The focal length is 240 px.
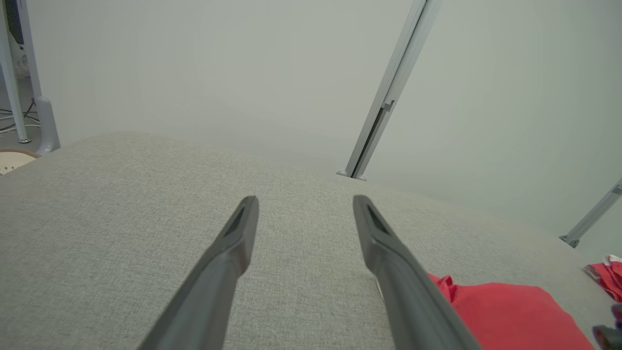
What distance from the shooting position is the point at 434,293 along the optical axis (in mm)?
62

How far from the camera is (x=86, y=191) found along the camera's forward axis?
250 millimetres

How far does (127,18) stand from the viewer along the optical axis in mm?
588

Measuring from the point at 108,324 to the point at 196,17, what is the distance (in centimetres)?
70.6

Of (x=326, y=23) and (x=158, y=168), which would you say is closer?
(x=158, y=168)

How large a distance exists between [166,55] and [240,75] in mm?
205

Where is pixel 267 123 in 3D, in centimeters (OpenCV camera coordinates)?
(-13.9, -19.5, 73.8)

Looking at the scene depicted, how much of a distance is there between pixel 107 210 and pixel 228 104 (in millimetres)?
545

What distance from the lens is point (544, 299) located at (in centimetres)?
21.0

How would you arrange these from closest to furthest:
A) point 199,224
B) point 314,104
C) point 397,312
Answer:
point 397,312 → point 199,224 → point 314,104

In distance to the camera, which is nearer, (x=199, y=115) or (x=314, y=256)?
(x=314, y=256)

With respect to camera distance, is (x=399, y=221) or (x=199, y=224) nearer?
(x=199, y=224)

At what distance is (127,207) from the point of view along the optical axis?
9.61 inches

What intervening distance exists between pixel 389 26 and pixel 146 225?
0.702 m

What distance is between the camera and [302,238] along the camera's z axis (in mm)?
272

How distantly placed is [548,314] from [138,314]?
33.0 cm

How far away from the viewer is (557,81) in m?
0.689

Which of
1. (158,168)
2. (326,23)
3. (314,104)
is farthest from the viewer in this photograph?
(314,104)

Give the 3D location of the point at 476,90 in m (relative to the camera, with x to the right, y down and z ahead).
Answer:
(0.491, -0.286, 0.701)

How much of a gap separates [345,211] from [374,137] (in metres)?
0.492

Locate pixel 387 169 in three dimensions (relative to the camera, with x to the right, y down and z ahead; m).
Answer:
(0.258, -0.056, 0.831)

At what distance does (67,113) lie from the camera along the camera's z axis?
0.702 m

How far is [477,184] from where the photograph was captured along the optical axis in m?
0.862
